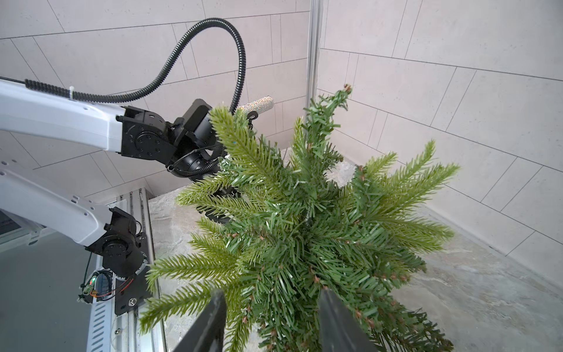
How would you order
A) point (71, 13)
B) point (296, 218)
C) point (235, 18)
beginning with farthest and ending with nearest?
point (235, 18) → point (71, 13) → point (296, 218)

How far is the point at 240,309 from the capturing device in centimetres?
16.6

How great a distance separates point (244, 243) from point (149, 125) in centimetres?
23.9

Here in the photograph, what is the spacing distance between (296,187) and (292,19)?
73.9 centimetres

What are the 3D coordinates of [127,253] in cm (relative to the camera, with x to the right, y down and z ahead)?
(-32.0, 13.7, 43.5)

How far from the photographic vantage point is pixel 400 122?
58.0cm

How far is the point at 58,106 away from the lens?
250 millimetres

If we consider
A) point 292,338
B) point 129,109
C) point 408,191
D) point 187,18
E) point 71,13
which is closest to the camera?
point 292,338

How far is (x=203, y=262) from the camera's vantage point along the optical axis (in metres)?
0.186

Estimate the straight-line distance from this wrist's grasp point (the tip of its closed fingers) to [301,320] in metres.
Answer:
0.076

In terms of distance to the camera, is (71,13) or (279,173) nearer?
(279,173)

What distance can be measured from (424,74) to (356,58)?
0.215m

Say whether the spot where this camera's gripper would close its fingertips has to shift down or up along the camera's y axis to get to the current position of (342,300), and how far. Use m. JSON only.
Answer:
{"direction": "down", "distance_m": 0.029}

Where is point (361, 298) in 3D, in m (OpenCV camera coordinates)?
(0.070, 0.083, 0.157)

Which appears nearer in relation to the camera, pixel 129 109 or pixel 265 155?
pixel 265 155

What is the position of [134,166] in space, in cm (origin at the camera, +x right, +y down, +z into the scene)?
(-48.5, -6.6, 68.9)

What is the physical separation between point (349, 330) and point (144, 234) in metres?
0.638

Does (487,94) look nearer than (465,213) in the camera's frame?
Yes

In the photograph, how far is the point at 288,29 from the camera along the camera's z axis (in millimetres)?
691

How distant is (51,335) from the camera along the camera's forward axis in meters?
0.394

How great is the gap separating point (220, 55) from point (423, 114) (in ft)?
2.043

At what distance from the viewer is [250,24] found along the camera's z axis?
2.070 feet

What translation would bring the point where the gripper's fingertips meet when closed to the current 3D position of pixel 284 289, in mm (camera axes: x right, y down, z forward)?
(8, 27, 64)

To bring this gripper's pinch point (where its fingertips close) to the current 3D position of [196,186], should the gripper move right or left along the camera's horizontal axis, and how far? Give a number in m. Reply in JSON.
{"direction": "left", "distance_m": 0.088}

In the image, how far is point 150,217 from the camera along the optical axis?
0.630 m

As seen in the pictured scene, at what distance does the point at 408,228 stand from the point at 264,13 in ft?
2.380

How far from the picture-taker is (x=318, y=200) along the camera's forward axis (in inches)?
7.19
